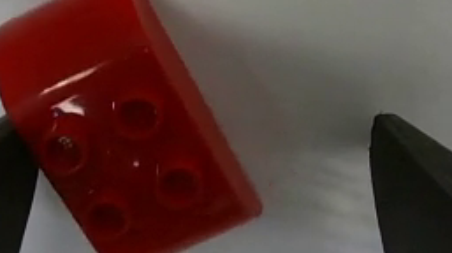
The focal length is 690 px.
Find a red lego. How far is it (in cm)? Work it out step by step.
Pixel: (104, 102)
Edges: (49, 2), (183, 248)
Size in pixels = sqrt((183 - 49)**2 + (248 - 2)**2) = 280 px
Physical size ~ 5.4 cm
Depth = focal length * physical size / size in pixels = 690 * 5.4 / 280 = 13.3 cm
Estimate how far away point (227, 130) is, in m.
0.15
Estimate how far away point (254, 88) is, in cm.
14.9
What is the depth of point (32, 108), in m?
0.12
